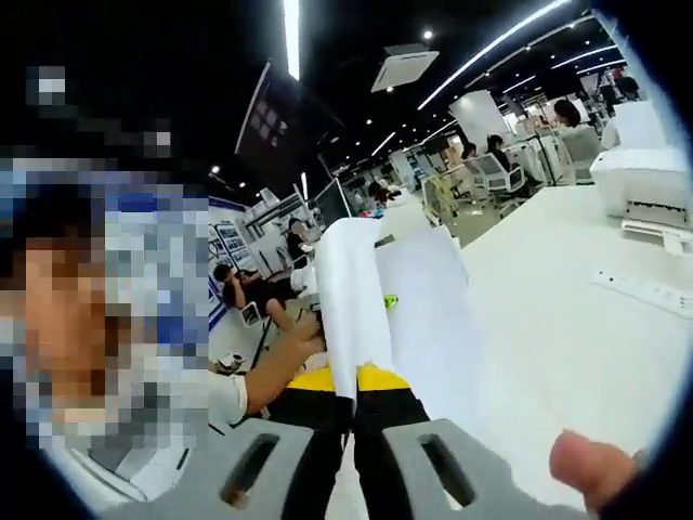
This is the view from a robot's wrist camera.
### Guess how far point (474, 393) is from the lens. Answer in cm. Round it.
27 centimetres

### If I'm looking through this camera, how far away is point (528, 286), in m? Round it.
0.39 metres

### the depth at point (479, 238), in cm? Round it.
76 centimetres

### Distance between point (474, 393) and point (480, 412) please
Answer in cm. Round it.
4 centimetres

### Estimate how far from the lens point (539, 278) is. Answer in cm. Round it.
39 centimetres

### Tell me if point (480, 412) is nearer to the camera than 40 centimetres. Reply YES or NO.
YES

